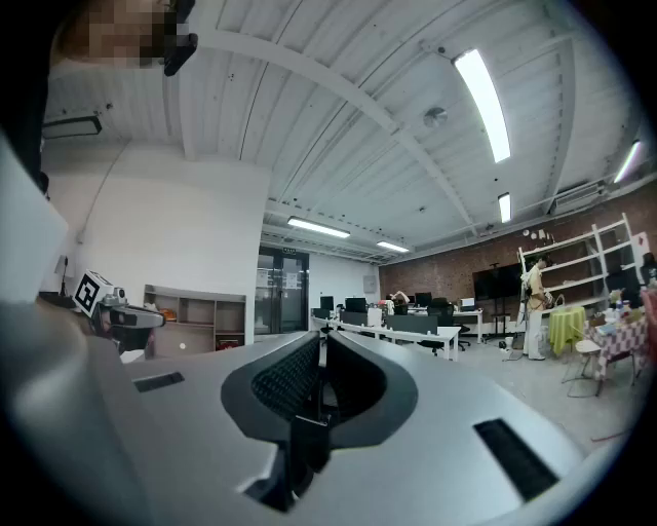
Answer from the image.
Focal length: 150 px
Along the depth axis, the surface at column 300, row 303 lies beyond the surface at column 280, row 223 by 1.15 m.
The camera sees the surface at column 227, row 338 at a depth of 1.11 m.
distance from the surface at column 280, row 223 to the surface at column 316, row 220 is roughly 0.85 m
